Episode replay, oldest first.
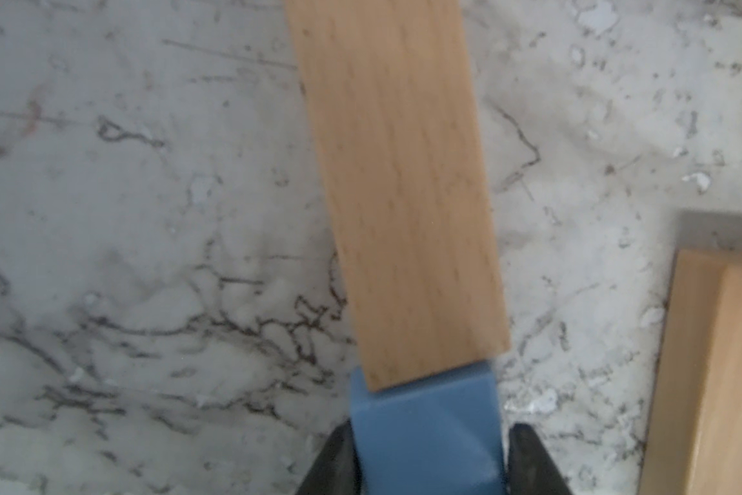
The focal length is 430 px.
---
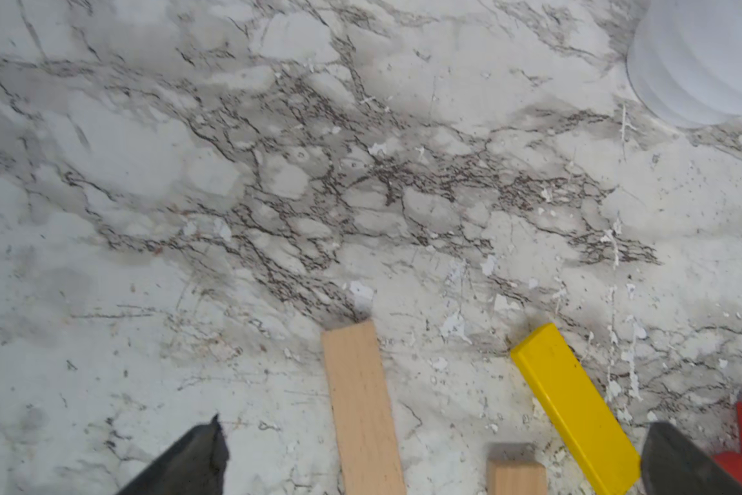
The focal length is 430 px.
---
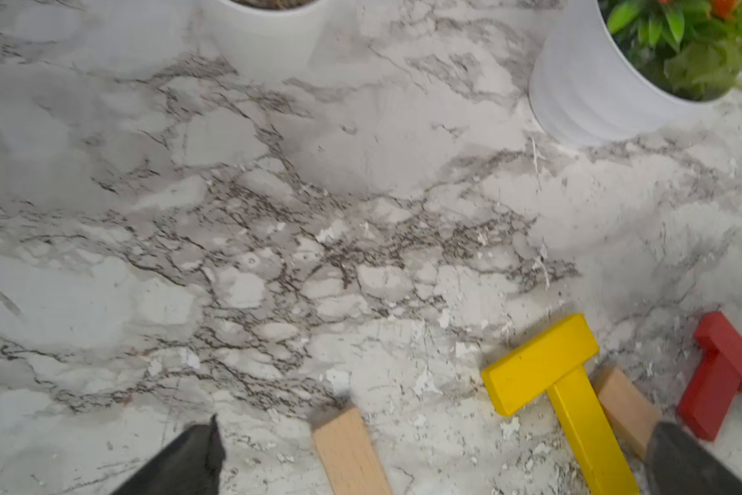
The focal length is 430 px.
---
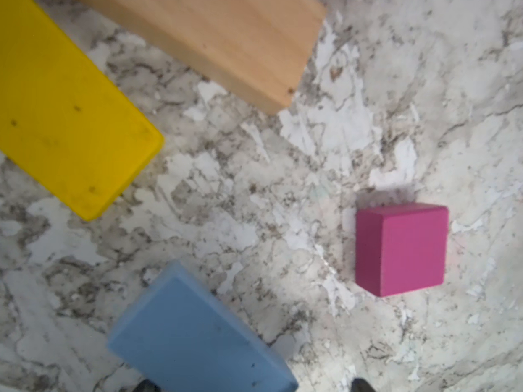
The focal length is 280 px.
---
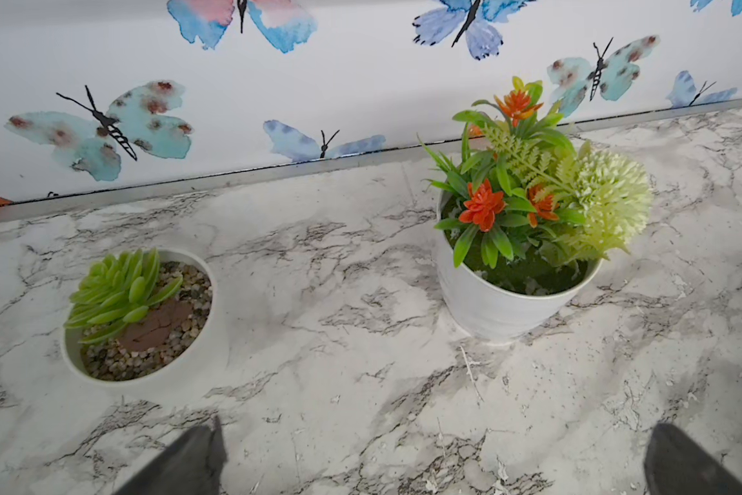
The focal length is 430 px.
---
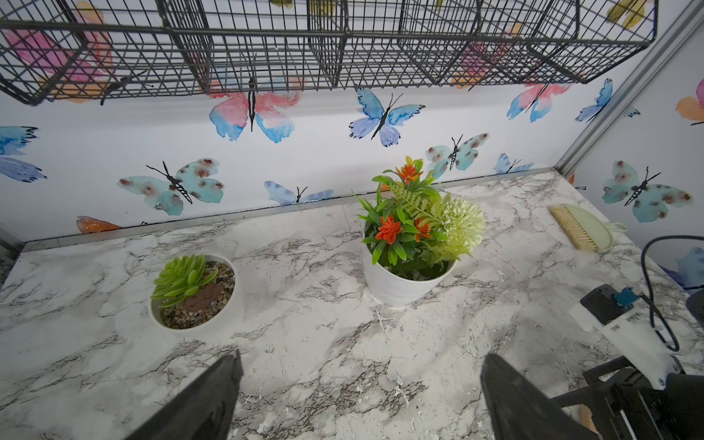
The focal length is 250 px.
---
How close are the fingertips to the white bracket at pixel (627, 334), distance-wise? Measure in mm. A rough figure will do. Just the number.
316

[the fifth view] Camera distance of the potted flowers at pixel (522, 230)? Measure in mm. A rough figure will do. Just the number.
284

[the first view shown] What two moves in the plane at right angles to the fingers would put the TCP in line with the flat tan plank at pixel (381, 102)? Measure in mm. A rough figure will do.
left 7 and up 67

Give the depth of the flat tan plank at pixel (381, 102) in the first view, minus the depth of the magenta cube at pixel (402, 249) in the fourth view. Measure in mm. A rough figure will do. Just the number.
-28

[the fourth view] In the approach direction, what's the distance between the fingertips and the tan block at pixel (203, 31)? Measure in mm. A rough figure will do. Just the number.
27

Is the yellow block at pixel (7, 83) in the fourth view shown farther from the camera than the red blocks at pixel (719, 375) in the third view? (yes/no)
No

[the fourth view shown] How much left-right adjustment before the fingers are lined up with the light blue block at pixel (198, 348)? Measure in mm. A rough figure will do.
left 15

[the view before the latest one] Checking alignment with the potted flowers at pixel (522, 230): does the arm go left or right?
right

